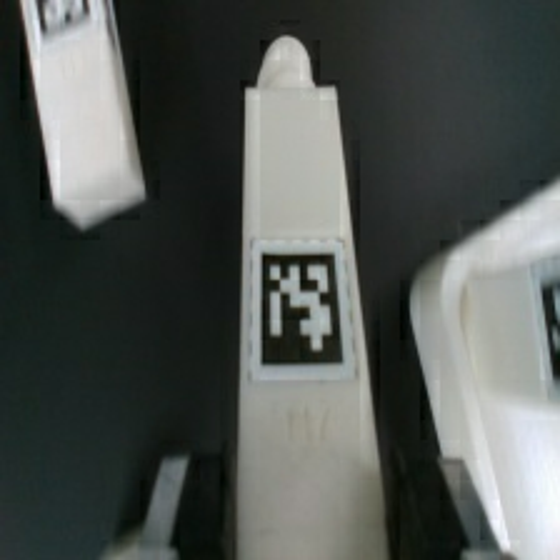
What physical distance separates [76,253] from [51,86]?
0.046 metres

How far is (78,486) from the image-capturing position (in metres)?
0.180

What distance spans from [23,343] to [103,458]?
4.7 cm

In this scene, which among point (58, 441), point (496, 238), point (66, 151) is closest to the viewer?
point (66, 151)

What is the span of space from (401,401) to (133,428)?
130 millimetres

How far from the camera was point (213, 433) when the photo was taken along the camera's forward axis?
0.618ft

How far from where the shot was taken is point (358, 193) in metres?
0.204

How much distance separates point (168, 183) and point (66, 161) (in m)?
0.047

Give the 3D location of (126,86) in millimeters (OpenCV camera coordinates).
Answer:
(-77, -52, 194)

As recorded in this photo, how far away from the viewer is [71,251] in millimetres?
187

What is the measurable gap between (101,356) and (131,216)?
39mm

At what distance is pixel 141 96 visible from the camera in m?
0.194

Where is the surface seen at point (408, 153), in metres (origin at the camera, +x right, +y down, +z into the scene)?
(0.066, -0.036, 0.208)

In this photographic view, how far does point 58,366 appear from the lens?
0.182m

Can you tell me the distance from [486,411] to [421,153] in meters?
0.081

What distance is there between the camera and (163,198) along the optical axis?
19.2 cm

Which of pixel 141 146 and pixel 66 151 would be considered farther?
pixel 141 146

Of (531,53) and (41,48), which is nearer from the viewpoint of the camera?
(41,48)

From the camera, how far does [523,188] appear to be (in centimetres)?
21.4

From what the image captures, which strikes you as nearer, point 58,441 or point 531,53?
point 58,441

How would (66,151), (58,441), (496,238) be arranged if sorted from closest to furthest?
(66,151) → (58,441) → (496,238)

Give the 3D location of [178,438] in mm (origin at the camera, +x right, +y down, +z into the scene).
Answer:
(-50, 43, 186)

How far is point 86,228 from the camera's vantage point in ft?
0.616
